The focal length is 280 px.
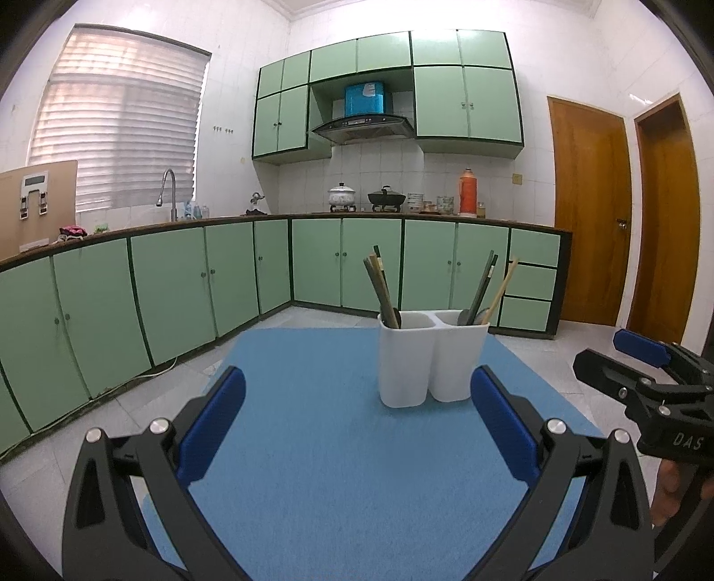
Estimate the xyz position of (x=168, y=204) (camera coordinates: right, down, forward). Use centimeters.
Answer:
(-135.8, -64.3, 154.0)

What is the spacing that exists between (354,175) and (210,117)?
1465mm

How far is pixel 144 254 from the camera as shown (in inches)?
41.15

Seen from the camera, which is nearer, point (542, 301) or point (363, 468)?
point (363, 468)

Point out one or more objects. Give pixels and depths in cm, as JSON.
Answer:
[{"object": "white two-compartment utensil holder", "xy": [427, 356], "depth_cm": 34.5}, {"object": "blue mat", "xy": [348, 456], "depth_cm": 27.7}]

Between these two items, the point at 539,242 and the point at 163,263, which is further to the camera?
the point at 539,242

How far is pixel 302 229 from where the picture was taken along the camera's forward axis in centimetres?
216.1

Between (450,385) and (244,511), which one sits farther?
(450,385)

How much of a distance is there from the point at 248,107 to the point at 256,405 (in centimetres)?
279.1

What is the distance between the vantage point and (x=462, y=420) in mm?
329

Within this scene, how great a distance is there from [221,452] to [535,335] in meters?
2.018

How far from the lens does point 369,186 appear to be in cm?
241.6

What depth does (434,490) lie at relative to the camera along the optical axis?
224mm

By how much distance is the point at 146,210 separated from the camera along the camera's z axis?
4.547ft

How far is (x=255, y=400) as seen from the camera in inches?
14.52

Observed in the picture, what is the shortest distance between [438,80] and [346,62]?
0.822 meters

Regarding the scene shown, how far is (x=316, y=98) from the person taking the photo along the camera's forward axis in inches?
80.72

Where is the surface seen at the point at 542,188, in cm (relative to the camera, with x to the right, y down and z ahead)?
(157.1, -90.8, 183.7)
